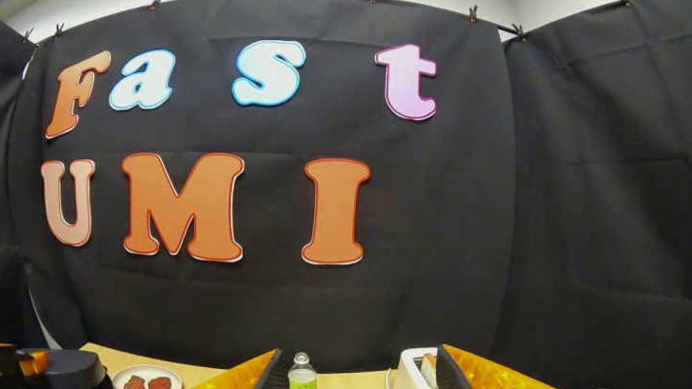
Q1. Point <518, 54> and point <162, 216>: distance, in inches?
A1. 50.4 inches

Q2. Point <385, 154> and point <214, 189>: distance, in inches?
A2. 17.8 inches

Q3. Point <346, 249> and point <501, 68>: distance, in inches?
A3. 33.6 inches

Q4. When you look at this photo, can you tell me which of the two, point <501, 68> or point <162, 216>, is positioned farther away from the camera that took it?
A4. point <501, 68>

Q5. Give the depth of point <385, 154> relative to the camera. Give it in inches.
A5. 31.2 inches

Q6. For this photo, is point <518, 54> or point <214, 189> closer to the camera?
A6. point <214, 189>

